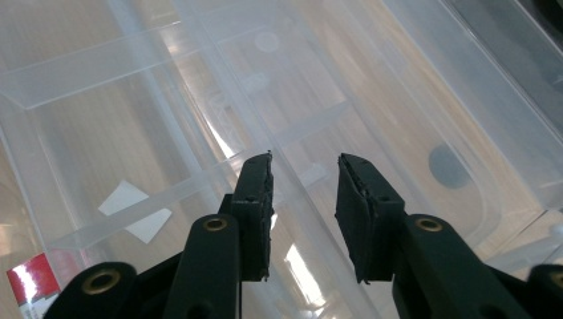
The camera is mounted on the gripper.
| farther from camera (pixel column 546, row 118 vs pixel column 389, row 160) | pixel column 546, row 118 |
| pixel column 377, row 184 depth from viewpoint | 0.080 meters |
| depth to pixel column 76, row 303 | 0.049 meters |
